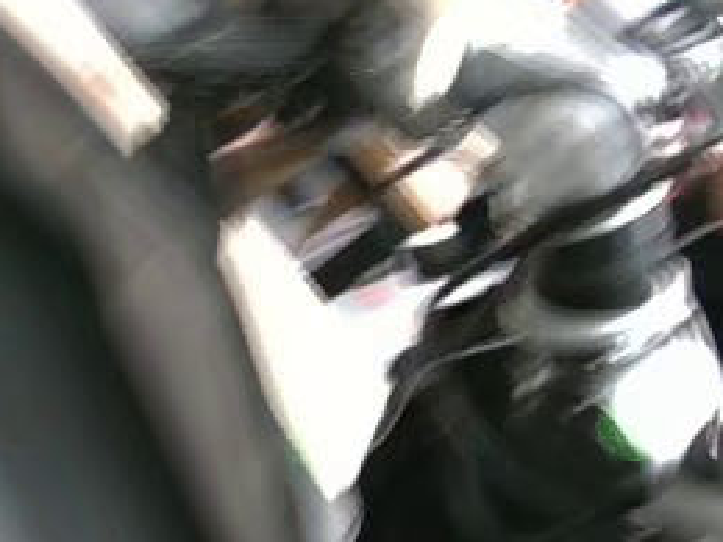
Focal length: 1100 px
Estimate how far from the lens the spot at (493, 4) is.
34.7 cm

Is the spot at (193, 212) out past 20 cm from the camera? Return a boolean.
True

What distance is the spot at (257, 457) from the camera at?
34.8 cm

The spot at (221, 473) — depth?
34.5 cm

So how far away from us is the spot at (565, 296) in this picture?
45.8 cm

